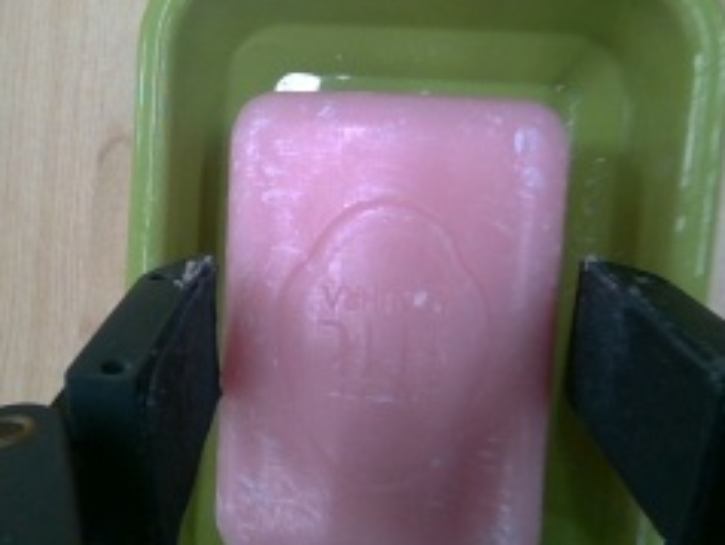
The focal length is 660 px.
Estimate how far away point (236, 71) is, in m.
0.118
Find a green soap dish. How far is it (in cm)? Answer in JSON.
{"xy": [568, 19], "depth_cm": 10.7}
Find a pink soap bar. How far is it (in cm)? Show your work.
Position in the image: (397, 190)
Opposite edges: (223, 327), (551, 347)
Apparent size = √((551 − 223)² + (347 − 327)²) = 329 px
Physical size ≈ 4.2 cm
Distance = focal length × physical size ÷ apparent size = 660 × 4.2 ÷ 329 = 8.4 cm
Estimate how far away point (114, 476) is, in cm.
7.0
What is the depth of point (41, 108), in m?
0.146
